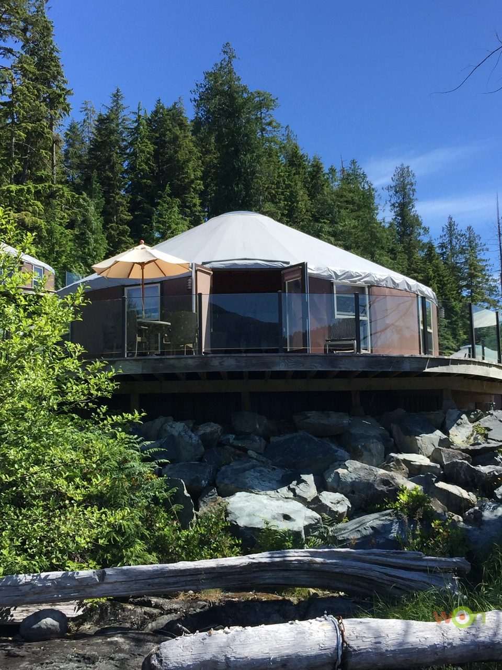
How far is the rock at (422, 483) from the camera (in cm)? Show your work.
Opposite edges: (410, 477), (429, 493)
Actual size ≈ 32.2 cm
Size in the image = √((429 - 410)² + (493 - 477)²) = 25 px
Focal length ≈ 630 px
Distance from the camera = focal length × actual size / size in the image = 630 × 32.2 / 25 = 811.4 cm
